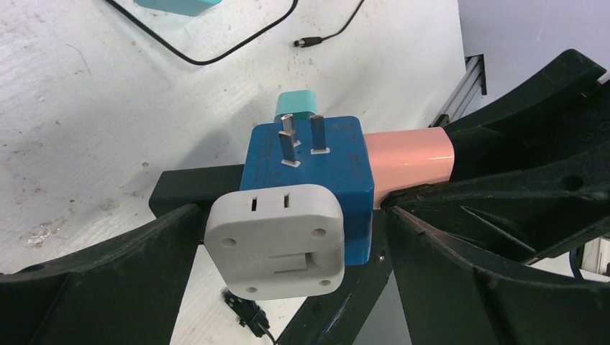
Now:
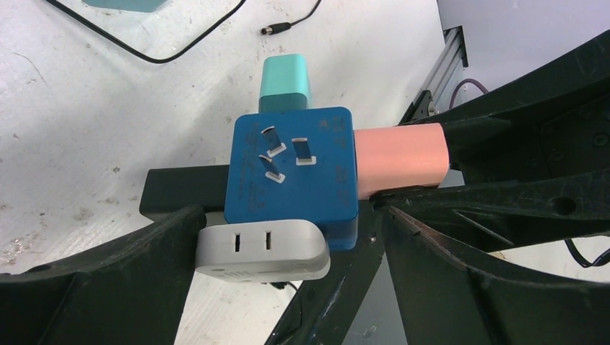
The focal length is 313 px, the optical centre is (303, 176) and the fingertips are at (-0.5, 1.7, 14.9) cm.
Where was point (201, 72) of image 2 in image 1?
[234, 77]
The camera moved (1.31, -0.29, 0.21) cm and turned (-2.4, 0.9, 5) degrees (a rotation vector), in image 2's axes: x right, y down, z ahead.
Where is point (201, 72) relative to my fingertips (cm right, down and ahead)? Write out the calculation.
In image 1: (234, 77)
Lens distortion: small
Without the rotation = (234, 77) rotated by (2.4, -0.9, -5) degrees = (219, 69)
Disparity in x = 219 − 201 = 18 px
Pixels from centre = 219 − 303 = -84 px
Depth = (focal length × move right − pixels from centre × move ahead) / disparity = (313 × 1.31 − (-84) × 0.21) / 18 = (410.03 − (-17.64)) / 18 = 427.67 / 18 = 23.8 cm
Right of the camera ≈ -7.9 cm
Down from the camera ≈ -8.0 cm
From the fingertips = (right, down, depth) − fingertips = (-7.9, -8.0, 23.8) − (-0.5, 1.7, 14.9) = (-7.4, -9.7, 8.9) cm
Would the fingertips close on that exact spot? no
